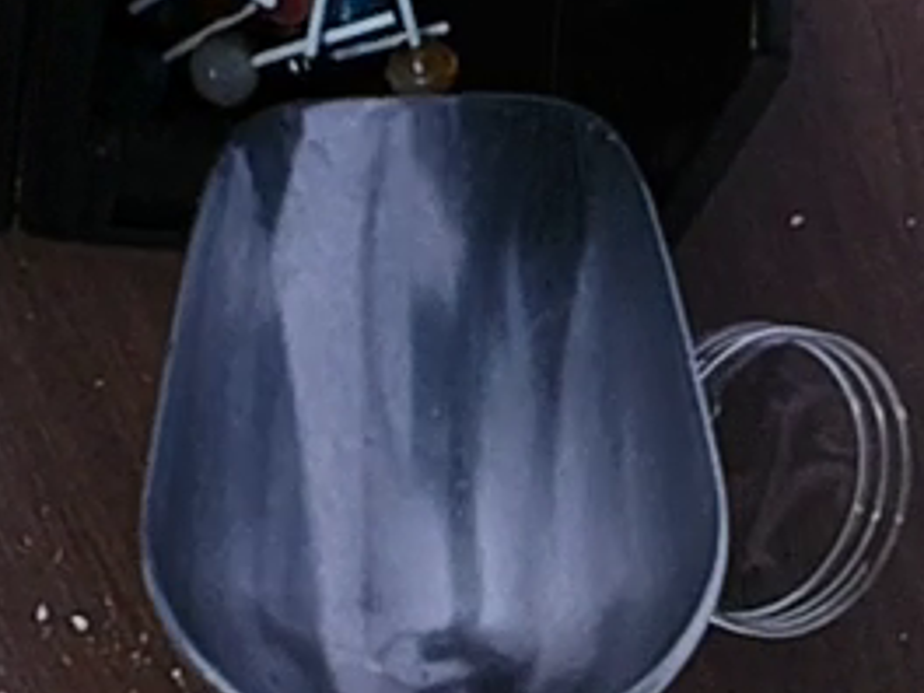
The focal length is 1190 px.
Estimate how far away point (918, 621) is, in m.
0.383
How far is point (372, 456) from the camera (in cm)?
11.9
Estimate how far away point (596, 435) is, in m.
0.121
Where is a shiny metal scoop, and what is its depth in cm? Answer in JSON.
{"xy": [432, 516], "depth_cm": 11.5}
